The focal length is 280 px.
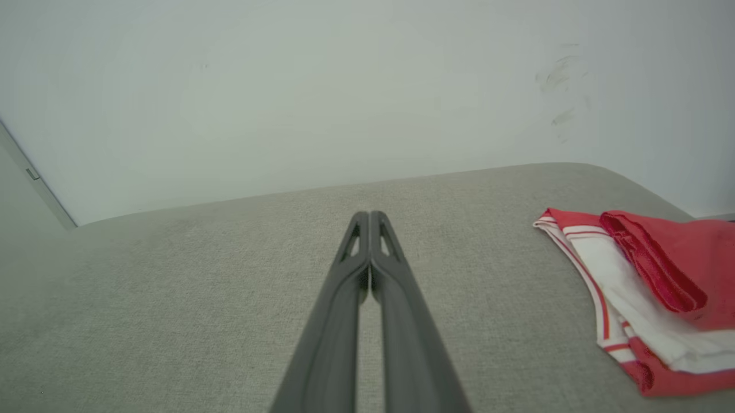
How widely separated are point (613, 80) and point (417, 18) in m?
0.41

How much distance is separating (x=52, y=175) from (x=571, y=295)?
125.2 cm

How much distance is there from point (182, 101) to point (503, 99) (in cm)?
72.4

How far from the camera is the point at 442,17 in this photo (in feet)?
1.73

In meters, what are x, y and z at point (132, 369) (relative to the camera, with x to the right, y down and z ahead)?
(-0.203, 0.145, 0.233)

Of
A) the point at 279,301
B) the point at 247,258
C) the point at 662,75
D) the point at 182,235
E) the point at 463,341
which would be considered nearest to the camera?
the point at 463,341

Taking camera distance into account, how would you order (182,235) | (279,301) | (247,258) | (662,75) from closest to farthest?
(279,301)
(247,258)
(182,235)
(662,75)

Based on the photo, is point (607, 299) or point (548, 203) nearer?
point (607, 299)

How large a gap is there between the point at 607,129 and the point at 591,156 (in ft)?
0.21

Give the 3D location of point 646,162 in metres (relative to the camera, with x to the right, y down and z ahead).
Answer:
(0.642, -0.092, 0.612)

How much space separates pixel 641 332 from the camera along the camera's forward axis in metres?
0.18

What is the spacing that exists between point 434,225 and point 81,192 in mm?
1054

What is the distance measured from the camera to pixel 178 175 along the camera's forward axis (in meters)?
0.75

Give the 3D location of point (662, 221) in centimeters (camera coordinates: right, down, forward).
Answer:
(24.6, 1.6, 22.1)

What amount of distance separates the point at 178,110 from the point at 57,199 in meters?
0.59

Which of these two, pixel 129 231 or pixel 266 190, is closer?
pixel 129 231

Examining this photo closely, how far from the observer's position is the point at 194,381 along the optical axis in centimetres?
21.6

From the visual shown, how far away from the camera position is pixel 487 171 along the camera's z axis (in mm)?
469

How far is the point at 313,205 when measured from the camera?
0.45 metres

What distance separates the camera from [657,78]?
0.54 m

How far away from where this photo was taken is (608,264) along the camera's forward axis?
0.23 m

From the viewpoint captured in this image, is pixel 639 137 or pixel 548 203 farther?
pixel 639 137

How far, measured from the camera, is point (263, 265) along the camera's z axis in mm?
322
